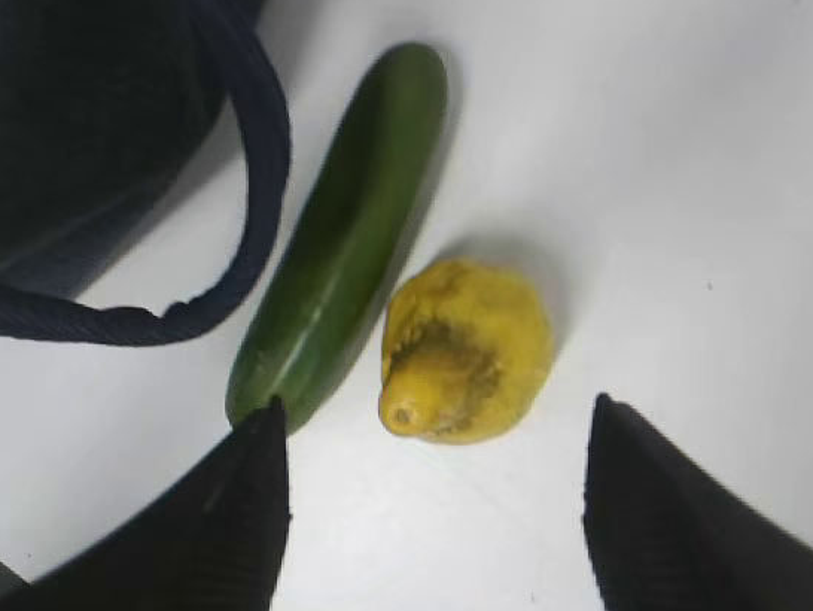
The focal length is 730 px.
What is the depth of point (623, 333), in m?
0.308
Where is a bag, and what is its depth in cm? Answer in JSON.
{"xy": [100, 73], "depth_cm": 22.0}
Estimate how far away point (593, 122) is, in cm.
30.7
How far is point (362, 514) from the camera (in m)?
0.328
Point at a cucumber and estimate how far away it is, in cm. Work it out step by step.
Pixel: (328, 289)
Edges: (298, 220), (392, 262)
Apparent size = √((392 − 298)² + (262 − 220)²) = 103 px
Physical size ≈ 4.1 cm
Distance from the camera = focal length × physical size ÷ apparent size = 730 × 4.1 ÷ 103 = 29.1 cm
